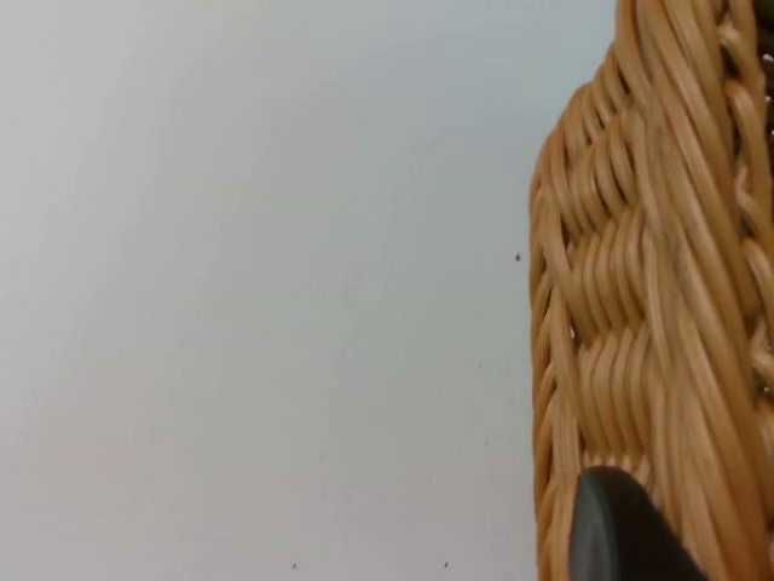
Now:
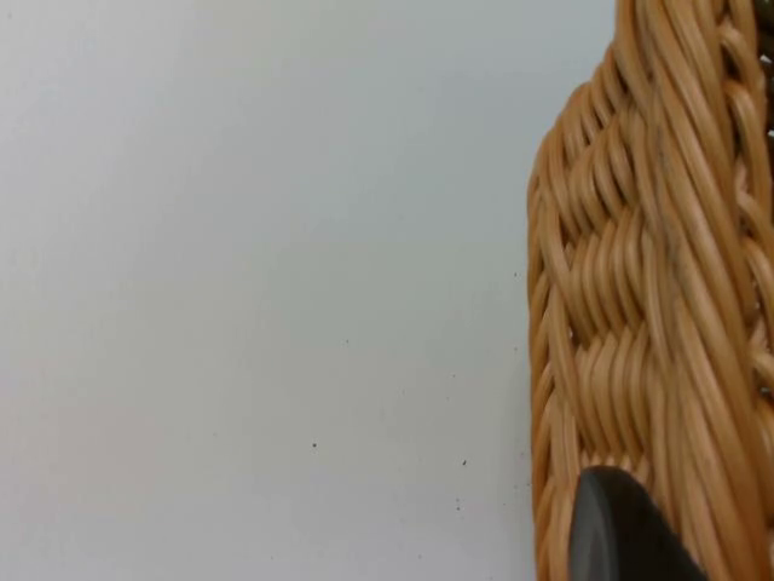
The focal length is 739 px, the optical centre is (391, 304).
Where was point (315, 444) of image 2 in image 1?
[295, 568]
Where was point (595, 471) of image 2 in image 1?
on the gripper
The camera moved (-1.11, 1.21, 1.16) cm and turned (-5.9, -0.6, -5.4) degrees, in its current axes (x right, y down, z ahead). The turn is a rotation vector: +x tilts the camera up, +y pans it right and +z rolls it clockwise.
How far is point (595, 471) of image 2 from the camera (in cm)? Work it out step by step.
In image 1: it moves with the camera, so can't triangulate
Estimated depth ~ 11.3 cm
